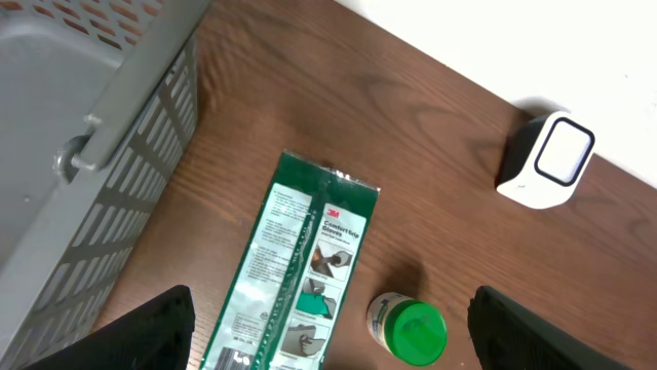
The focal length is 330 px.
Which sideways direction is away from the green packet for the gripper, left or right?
Right
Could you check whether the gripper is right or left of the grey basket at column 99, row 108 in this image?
Right
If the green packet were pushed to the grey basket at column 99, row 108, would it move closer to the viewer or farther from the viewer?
Closer
